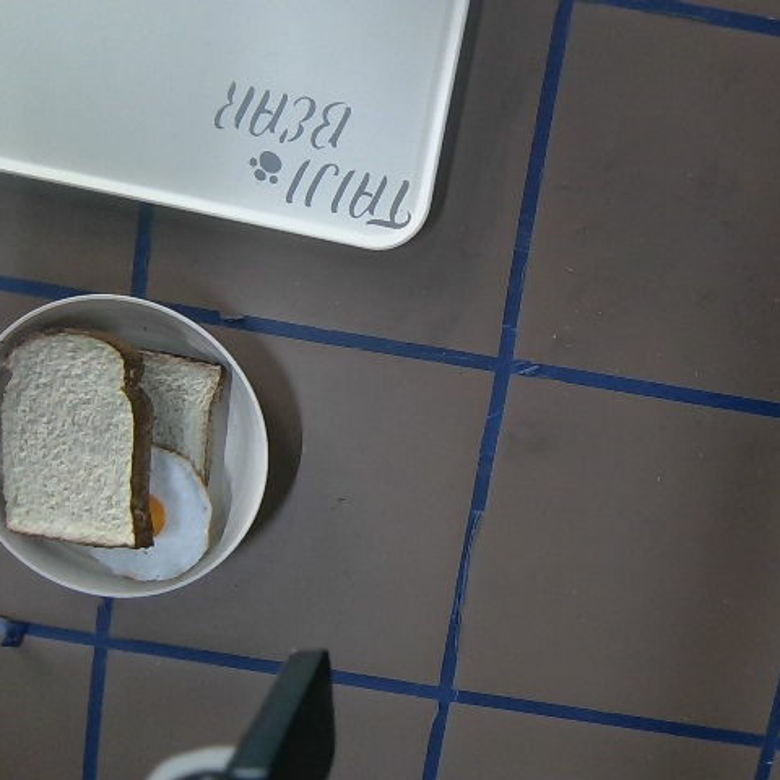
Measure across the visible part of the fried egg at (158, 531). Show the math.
Real span ≈ 8.5 cm
Edges: (130, 577), (195, 474)
Span in the image = √((195 - 130)² + (577 - 474)²) = 122 px
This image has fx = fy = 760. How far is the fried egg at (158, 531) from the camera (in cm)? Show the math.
Depth = focal length × real span / span in the image = 760 × 8.5 / 122 = 53.0 cm
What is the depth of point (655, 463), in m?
0.517
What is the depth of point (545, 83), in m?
0.481
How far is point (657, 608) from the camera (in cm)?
53.2
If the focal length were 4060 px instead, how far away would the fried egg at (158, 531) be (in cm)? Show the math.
Depth = focal length × real span / span in the image = 4060 × 8.5 / 122 = 282.9 cm
